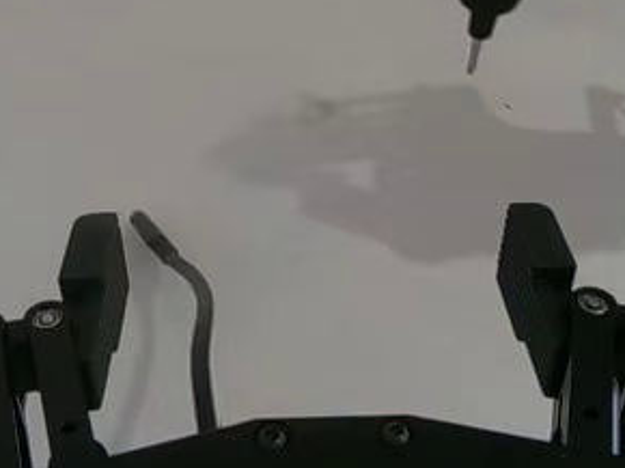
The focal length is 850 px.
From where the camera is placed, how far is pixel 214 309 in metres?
0.33

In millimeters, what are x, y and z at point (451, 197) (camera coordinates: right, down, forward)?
(58, -16, 358)

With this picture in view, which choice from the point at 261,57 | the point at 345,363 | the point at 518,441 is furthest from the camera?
the point at 261,57

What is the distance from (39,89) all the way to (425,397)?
0.26 meters

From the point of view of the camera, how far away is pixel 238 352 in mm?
316

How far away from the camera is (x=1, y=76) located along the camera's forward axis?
0.44 metres

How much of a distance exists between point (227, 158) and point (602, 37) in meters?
0.20

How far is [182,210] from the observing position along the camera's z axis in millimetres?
366

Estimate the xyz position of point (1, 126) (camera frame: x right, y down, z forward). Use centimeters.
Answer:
(-15.5, -5.4, 41.4)

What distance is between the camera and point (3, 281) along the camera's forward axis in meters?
0.35

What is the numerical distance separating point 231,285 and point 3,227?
11.1cm

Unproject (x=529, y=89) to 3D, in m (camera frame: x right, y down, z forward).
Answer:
(0.102, -0.068, 0.400)

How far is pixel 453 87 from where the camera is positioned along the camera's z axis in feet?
1.33

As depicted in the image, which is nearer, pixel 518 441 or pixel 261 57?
pixel 518 441

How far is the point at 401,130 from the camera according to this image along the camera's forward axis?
38.8 centimetres

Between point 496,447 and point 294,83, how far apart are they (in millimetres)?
320

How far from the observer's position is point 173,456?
0.12 m

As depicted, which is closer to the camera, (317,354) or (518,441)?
(518,441)

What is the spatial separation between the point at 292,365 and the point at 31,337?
16.7 centimetres

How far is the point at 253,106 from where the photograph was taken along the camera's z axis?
409mm

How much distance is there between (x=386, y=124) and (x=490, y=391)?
145mm

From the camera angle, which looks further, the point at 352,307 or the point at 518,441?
the point at 352,307

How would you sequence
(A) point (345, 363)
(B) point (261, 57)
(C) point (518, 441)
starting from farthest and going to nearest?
(B) point (261, 57) → (A) point (345, 363) → (C) point (518, 441)
